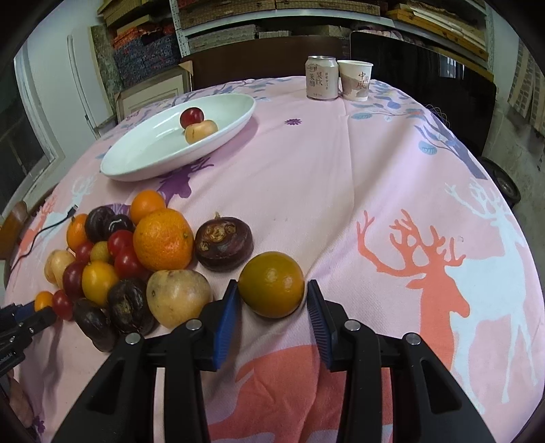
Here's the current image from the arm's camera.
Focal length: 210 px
(1) In the horizontal range covered by the darker orange fruit near [270, 292] and the paper cup near [356, 79], is the darker orange fruit near [270, 292] at the right or left end?
Solution: left
(2) If objects in the photo were listed from top to bottom, which of the paper cup near [356, 79] or the darker orange fruit near [270, 292] would come earlier?
Solution: the paper cup
(3) Suppose a radar at the camera lens pinged once. Would the echo off the drink can near [322, 78] arrive after the echo off the darker orange fruit near [270, 292]?
Solution: yes
(4) If you crop this photo a little at a time from the bottom edge, which of the darker orange fruit near [270, 292] or the paper cup near [356, 79] gets cut off first?
Solution: the darker orange fruit
(5) Is it false that the paper cup near [356, 79] sits right of the photo's centre?
Solution: no
